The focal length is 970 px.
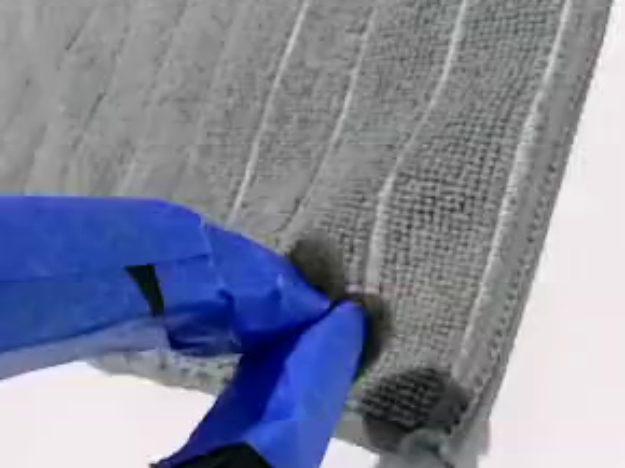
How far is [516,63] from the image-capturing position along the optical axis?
6.97 inches

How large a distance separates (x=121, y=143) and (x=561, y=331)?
14.8cm

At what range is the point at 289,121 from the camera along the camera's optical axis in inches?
8.59

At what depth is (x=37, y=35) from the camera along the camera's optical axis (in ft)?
1.068

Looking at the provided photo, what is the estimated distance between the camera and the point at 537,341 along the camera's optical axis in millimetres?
155

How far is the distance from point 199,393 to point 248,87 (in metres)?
0.073

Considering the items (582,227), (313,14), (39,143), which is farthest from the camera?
(39,143)

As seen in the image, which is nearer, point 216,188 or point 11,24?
point 216,188

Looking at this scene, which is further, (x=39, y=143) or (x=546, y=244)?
(x=39, y=143)

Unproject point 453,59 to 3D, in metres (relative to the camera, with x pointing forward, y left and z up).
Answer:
(0.189, -0.028, 0.034)

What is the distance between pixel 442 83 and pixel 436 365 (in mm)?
57

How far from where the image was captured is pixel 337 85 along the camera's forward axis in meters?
0.211

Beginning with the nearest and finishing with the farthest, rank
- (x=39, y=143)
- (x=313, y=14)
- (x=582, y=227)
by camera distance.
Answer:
(x=582, y=227), (x=313, y=14), (x=39, y=143)

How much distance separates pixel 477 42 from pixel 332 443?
81 millimetres

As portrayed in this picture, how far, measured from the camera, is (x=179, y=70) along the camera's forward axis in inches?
10.18

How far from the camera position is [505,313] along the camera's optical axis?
16.1cm

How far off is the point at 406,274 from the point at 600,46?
54 mm

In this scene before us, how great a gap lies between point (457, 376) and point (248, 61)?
0.107 m

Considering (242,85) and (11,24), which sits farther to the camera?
(11,24)

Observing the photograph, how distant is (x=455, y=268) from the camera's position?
0.170 meters

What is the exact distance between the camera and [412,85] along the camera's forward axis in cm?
19.4

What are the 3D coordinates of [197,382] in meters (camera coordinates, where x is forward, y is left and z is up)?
(0.211, 0.024, -0.031)

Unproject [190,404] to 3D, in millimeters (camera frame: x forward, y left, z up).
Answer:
(210, 25, -36)
